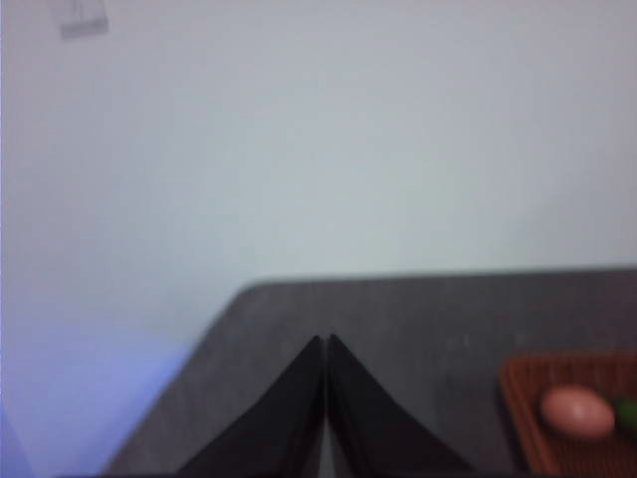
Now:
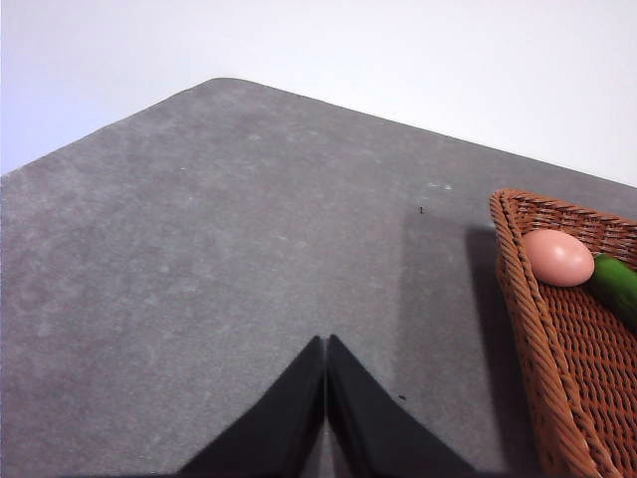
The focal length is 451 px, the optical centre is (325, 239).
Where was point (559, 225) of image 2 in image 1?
[572, 380]
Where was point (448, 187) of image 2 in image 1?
[467, 341]
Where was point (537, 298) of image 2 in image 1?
out of view
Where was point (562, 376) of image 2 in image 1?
out of view
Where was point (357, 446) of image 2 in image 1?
on the gripper
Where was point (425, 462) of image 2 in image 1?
on the gripper
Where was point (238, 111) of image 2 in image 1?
[266, 320]
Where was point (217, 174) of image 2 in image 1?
hidden
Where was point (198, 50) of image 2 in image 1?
[222, 270]
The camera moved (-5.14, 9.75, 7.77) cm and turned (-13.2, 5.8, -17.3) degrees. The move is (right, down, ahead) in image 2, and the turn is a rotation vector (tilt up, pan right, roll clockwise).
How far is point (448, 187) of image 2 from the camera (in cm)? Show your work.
Match in image 1: (467, 341)
Lens distortion: small
Corrected for the turn = (467, 341) rotated by (13.2, -5.8, 17.3) degrees = (396, 264)
Parallax in y = 264 - 187 = 77 px
Pixels from centre = 264 - 239 = 25 px
Depth = (focal length · move down - pixels from centre · move ahead) / parallax = (451 · 9.75 - 25 · 7.77) / 77 = (4397.25 - 194.25) / 77 = 4203 / 77 = 54.6 cm
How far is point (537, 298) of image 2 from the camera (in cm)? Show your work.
Match in image 1: out of view, so can't triangulate
Depth ≈ 26.5 cm
